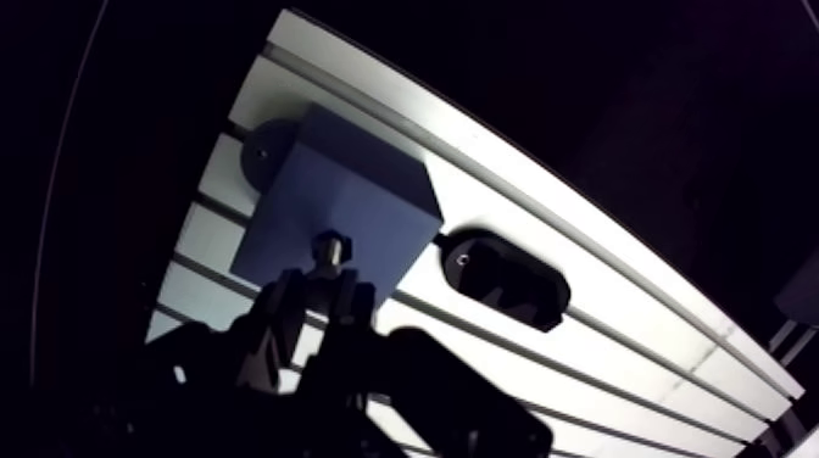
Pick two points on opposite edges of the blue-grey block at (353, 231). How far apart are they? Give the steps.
Physical size ~ 7.3 cm
Edge pixels: (271, 187), (413, 263)
Size in pixels = sqrt((413 - 271)**2 + (263 - 187)**2) = 161 px
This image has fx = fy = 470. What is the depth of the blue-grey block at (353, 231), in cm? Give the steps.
Distance from the camera = focal length * physical size / size in pixels = 470 * 7.3 / 161 = 21.3 cm
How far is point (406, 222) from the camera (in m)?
0.207
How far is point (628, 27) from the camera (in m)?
1.064
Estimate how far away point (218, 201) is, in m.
0.269
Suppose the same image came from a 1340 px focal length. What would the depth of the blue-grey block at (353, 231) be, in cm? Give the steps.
Distance from the camera = focal length * physical size / size in pixels = 1340 * 7.3 / 161 = 60.8 cm
